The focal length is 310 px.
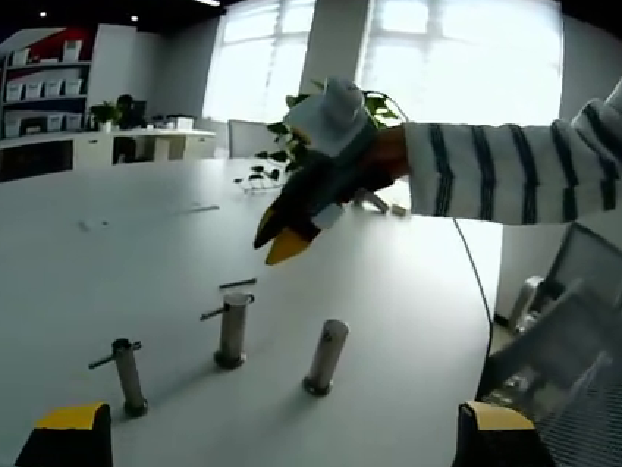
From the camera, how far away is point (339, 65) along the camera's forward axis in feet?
8.551

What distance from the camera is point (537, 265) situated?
1885 millimetres

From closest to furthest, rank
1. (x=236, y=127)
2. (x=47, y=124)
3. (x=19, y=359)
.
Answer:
(x=19, y=359) < (x=236, y=127) < (x=47, y=124)

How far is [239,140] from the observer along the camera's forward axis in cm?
170.7

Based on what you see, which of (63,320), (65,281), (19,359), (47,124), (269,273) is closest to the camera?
(19,359)

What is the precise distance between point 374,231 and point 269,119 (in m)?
2.999

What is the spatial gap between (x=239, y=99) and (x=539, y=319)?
390.7cm

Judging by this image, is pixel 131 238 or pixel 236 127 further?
pixel 236 127

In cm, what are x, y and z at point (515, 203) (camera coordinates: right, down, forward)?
(21.7, -3.8, 27.5)

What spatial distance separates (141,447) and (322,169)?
306 mm

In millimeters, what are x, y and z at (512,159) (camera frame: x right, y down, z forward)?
(210, -82, 266)

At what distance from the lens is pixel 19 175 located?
2964mm

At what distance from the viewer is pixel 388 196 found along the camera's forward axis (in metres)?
1.231

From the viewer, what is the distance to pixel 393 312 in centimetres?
39.1

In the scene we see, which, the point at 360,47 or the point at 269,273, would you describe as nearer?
the point at 269,273

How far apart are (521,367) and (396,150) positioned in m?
0.283

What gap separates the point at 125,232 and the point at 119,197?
223 mm

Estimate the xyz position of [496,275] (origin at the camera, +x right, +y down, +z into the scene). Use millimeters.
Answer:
(454, 86, 652)

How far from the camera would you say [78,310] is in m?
0.247

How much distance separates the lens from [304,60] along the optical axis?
9.198 feet

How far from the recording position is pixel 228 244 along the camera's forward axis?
1.566 feet

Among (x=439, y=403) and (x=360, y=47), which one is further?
(x=360, y=47)

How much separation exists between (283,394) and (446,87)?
2.631 metres
